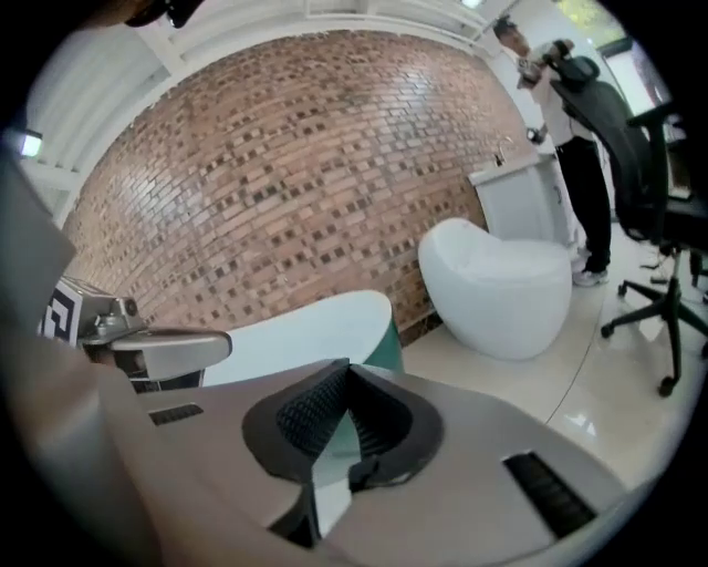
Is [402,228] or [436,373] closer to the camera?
[436,373]

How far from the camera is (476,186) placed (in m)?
0.958

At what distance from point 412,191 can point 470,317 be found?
0.750 metres

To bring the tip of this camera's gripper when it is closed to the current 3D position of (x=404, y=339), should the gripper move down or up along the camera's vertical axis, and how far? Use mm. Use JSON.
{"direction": "down", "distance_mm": 347}

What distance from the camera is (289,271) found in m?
0.835

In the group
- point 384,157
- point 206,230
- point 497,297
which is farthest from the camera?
point 384,157

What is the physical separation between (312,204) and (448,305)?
2.695ft

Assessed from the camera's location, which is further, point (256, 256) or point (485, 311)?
point (256, 256)

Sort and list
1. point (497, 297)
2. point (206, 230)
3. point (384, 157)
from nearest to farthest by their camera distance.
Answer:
point (497, 297) → point (206, 230) → point (384, 157)

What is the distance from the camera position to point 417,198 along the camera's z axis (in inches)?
35.80

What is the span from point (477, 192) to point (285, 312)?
1516mm

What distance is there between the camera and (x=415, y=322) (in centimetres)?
101.1

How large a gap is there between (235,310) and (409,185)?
122.3 centimetres

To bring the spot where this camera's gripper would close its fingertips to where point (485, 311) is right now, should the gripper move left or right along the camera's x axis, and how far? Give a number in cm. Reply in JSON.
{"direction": "right", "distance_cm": 52.8}

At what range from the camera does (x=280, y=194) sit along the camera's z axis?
768 millimetres

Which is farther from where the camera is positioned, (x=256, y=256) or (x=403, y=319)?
(x=403, y=319)

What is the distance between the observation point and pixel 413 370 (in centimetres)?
80.5

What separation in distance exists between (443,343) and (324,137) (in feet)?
4.420

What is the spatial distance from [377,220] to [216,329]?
3.637 feet

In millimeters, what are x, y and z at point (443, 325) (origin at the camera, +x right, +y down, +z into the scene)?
(622, 321, 1018)

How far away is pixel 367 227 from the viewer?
0.879 metres

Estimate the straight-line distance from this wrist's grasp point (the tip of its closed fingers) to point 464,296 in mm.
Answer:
676

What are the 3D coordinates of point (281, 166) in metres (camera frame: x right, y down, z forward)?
(-0.356, -0.574, 0.744)

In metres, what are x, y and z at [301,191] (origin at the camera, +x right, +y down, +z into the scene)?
(-0.249, -0.440, 0.786)

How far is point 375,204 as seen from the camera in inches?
34.18

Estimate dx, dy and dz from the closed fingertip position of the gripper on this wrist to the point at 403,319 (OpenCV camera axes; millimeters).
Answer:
(337, 211, 894)

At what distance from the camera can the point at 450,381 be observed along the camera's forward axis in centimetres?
64.1
